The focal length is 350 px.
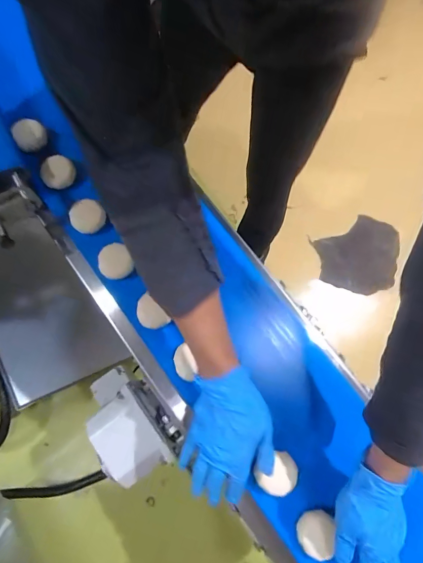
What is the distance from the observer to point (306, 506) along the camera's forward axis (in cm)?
45.2

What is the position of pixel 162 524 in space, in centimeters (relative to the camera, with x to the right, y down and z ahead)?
(-14.8, 74.2, 105.8)

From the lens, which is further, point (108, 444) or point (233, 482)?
point (108, 444)

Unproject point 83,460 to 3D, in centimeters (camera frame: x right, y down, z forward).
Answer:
(-39.2, 55.2, 107.2)

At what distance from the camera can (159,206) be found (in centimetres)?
31.5

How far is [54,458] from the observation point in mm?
1060

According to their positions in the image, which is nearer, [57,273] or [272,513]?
[272,513]

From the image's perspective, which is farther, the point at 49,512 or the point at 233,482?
the point at 49,512

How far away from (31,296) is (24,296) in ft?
0.061

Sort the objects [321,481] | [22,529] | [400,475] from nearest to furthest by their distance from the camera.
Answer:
[400,475], [321,481], [22,529]

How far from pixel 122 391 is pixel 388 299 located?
3.306ft

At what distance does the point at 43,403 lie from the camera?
43.66 inches

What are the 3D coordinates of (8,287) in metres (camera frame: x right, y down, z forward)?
(-0.578, 0.017, 1.002)

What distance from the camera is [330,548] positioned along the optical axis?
426 mm

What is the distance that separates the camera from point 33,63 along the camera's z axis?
0.634m

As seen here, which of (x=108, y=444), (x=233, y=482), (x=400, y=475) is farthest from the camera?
(x=108, y=444)

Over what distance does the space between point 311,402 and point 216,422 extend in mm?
176

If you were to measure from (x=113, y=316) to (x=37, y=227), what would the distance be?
0.665 m

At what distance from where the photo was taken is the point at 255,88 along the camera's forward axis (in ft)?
2.224

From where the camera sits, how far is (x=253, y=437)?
38.8 centimetres

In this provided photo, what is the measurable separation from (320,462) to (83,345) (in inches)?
31.42

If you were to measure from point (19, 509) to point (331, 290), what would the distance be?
1.274 meters

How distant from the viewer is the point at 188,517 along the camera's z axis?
1068 mm
